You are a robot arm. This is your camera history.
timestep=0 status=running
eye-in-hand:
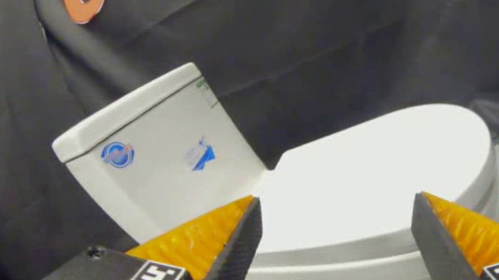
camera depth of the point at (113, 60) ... 119.3 centimetres
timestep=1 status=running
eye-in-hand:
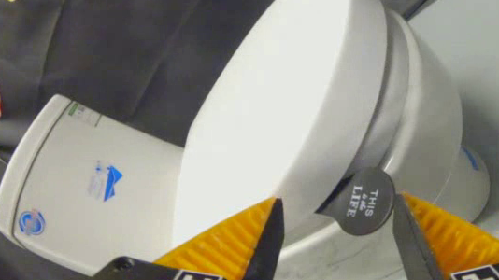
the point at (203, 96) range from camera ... 111.7 centimetres
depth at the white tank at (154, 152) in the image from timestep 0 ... 49.4 centimetres
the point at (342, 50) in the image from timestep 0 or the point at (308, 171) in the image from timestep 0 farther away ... The point at (342, 50) in the image from timestep 0
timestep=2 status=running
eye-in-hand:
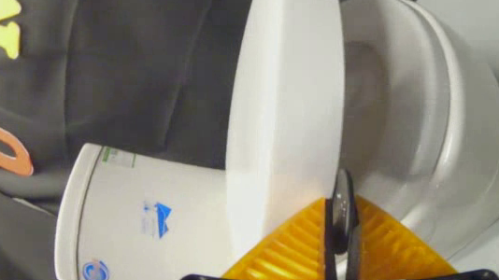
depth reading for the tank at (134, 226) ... 46.9 centimetres
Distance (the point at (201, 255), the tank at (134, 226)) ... 12.1 centimetres
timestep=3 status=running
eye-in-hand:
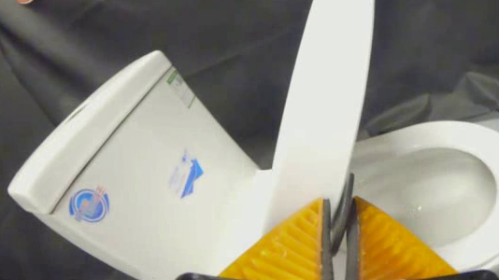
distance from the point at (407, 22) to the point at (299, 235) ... 91.0 centimetres
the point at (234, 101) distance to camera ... 110.7 centimetres
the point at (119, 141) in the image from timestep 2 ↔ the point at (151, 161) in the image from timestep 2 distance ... 59.4 centimetres
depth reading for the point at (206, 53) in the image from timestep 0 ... 109.1 centimetres
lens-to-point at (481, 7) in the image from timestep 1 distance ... 56.3 centimetres
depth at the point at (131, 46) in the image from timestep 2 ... 86.5 centimetres
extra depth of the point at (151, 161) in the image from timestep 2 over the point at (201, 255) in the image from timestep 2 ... 14.0 centimetres
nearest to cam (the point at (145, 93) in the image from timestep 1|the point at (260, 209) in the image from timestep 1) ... The point at (260, 209) in the image from timestep 1
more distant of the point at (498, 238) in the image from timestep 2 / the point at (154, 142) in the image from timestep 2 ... The point at (154, 142) in the image from timestep 2
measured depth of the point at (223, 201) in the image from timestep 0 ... 58.0 centimetres
